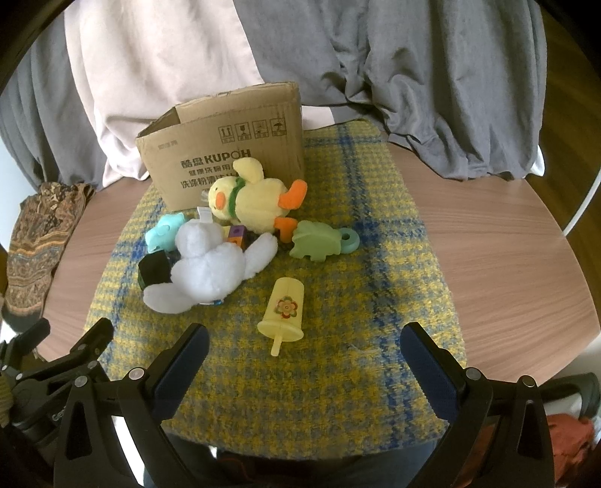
more remote of the box at [229, 150] and point [376, 368]:
the box at [229, 150]
point [440, 207] vs point [281, 327] depth delta:
12.3 cm
point [286, 70] depth from viewpoint:
38.2 cm
point [165, 286] camera depth:
20.6 cm
camera-to-point [473, 244] distance:
27.4 cm
real distance point [281, 327] to the box at [229, 150]:
22.1 cm
